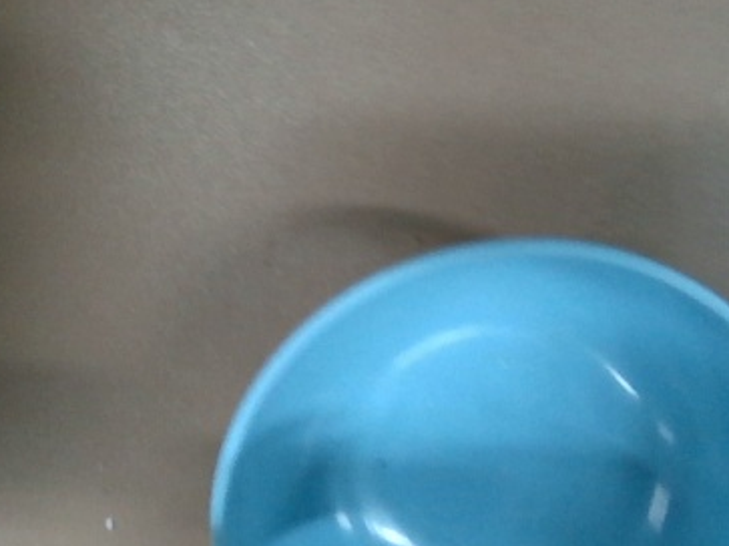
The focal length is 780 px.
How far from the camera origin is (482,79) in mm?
202

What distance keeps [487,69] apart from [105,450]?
15.0cm

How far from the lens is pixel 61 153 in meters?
0.210

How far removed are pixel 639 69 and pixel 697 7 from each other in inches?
0.79

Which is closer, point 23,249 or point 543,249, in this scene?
point 543,249

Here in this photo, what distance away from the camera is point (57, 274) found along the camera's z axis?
0.709 feet

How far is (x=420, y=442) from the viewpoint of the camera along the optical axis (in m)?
0.207

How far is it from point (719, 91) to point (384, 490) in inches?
5.38

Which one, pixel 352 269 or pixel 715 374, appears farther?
pixel 352 269

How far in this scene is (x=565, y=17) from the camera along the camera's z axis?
0.653 feet

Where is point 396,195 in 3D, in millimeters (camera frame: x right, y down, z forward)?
(9, -20, 209)

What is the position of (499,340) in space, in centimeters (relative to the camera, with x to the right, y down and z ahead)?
(3.5, 1.8, 20.1)

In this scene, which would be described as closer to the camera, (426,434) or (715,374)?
(715,374)

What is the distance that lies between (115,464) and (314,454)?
0.065m

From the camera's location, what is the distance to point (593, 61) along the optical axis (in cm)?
20.0

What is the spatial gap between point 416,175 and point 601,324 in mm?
61

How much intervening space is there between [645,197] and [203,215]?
4.63 inches

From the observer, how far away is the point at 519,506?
0.680ft

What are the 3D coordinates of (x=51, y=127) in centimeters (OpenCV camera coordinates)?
(-8.1, -3.7, 20.9)

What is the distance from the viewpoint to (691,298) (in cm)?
18.0

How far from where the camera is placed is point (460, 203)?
0.683 ft
